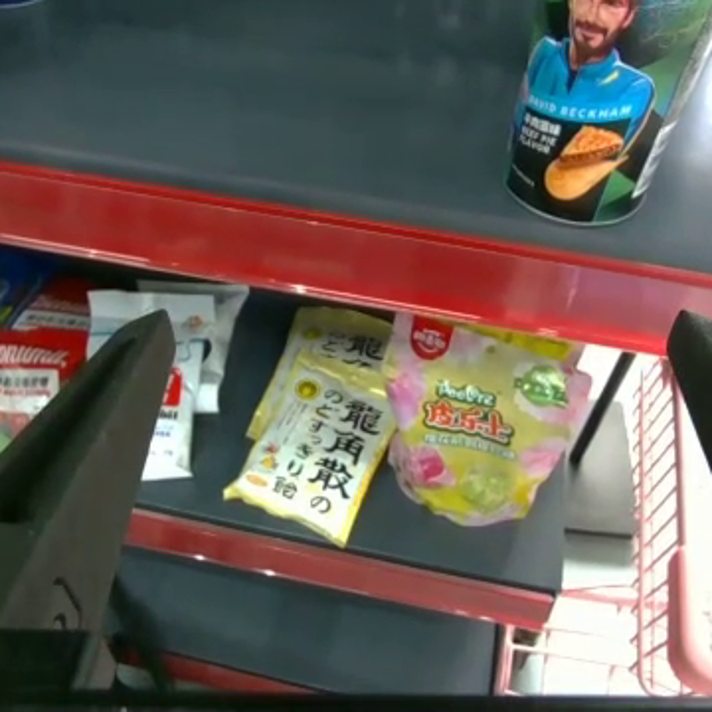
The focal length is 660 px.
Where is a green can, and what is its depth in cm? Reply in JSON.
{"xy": [622, 50], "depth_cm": 23.2}
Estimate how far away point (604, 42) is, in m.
0.232
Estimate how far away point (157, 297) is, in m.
0.752
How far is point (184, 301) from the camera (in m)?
0.751
